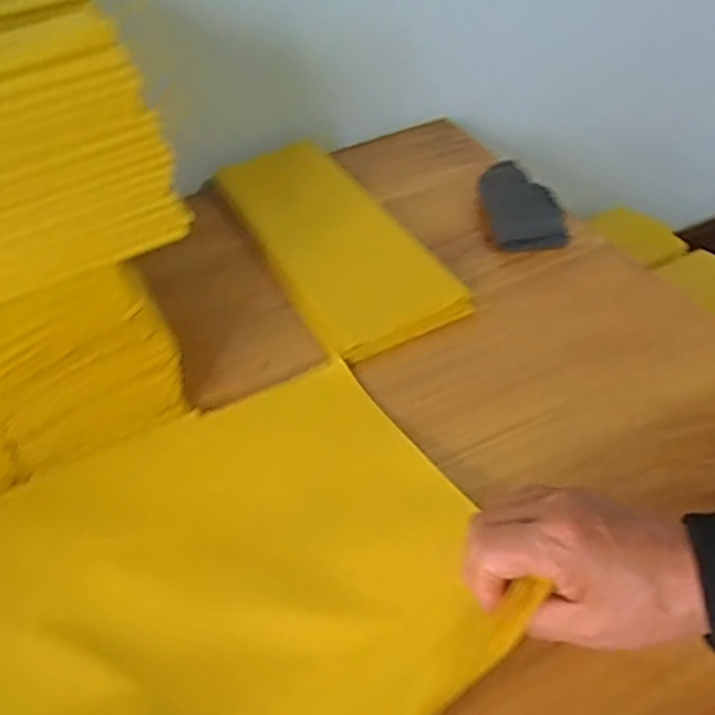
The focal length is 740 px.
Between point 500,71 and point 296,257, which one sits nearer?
point 296,257

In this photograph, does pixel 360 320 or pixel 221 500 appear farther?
pixel 360 320

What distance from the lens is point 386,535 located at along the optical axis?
1.491 ft

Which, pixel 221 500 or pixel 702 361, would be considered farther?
pixel 702 361

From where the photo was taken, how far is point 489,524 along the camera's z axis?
362 mm

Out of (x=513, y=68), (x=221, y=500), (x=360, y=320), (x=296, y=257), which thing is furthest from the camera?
(x=513, y=68)

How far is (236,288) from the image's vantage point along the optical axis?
67.4 centimetres

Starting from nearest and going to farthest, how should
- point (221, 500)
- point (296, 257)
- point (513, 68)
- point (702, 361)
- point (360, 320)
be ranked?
point (221, 500) < point (702, 361) < point (360, 320) < point (296, 257) < point (513, 68)

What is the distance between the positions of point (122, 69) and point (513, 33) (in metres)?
1.01

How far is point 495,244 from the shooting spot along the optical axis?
0.68 metres

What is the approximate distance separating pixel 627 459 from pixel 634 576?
18.1 cm

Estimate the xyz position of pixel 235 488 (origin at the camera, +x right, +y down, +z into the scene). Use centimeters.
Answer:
(-8.1, 8.7, 49.3)

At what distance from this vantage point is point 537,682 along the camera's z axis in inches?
15.75

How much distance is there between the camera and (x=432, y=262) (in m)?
0.64

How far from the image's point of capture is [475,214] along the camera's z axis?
28.30 inches

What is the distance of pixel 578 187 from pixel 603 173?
49mm

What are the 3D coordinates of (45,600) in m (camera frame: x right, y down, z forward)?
(-0.186, 0.145, 0.443)

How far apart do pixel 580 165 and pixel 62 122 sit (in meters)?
1.05

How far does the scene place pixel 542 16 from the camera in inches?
50.01

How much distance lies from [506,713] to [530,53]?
1.17 meters

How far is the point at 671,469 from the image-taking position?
484mm

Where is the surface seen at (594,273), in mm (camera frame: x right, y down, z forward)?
(202, -71, 631)

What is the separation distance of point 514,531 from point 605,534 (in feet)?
0.13
